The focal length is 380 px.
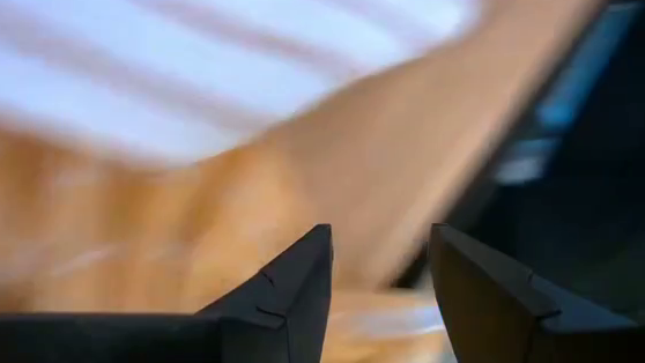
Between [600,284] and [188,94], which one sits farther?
[600,284]

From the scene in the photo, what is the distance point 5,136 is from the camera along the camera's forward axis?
6.29 inches

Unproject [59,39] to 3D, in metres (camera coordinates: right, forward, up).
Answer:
(-0.106, 0.152, 0.057)

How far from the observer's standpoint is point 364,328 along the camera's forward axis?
211 millimetres

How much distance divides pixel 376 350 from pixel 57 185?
0.604 feet

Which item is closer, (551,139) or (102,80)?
(102,80)

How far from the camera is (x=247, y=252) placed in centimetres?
19.6

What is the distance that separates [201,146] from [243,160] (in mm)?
20

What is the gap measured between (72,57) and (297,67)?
93mm

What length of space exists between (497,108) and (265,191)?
0.428 ft

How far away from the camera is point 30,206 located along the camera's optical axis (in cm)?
16.9

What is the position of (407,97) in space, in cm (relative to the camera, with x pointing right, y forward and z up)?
(4.3, 18.6, 4.2)

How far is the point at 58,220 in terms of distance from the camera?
17.4 centimetres

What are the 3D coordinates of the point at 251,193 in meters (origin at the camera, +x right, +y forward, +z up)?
(-0.035, 0.187, -0.006)

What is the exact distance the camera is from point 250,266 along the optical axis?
0.198 m

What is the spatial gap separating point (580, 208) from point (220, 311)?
0.802 ft

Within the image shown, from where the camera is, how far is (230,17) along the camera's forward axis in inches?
6.34

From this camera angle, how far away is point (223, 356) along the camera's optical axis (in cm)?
3.7

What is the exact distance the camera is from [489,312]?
2.66 inches

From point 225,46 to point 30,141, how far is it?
9.2 centimetres

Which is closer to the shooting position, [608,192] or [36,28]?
[36,28]
